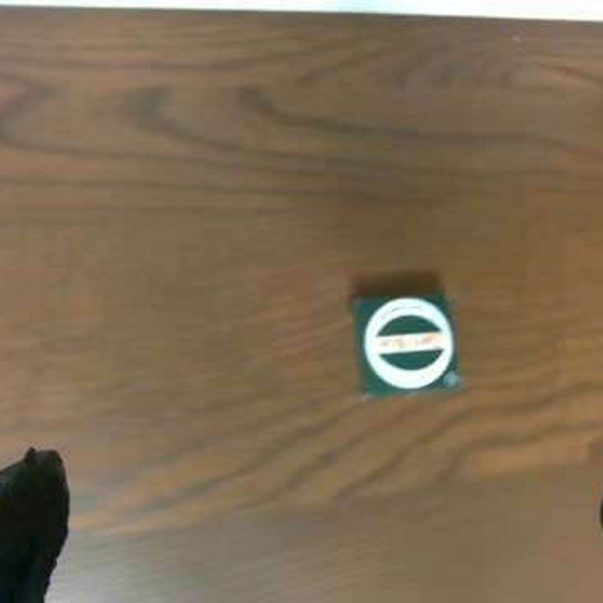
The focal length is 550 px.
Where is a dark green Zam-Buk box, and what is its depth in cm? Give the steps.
Position in the image: (407, 344)
Edge pixels: (358, 348), (455, 339)
Apparent size = √((455 − 358)² + (348 − 339)²) = 97 px
Actual size ≈ 6.3 cm
Distance from the camera = focal length × actual size / apparent size = 550 × 6.3 / 97 = 35.7 cm
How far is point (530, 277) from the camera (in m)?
0.396
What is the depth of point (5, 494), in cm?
7.9
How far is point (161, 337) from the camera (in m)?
0.342
